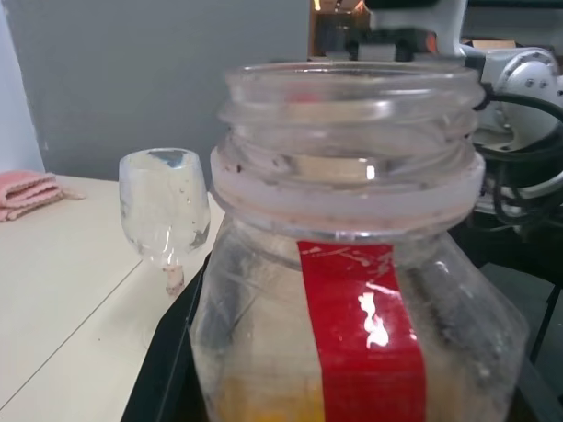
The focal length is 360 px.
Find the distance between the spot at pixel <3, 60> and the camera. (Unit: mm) 691 millimetres
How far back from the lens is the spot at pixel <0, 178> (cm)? 60.5 centimetres
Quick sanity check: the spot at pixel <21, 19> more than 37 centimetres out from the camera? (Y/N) Y
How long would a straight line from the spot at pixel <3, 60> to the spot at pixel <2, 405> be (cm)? 68.7 centimetres
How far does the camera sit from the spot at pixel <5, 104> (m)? 0.700 metres
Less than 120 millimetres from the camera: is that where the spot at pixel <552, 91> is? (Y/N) N
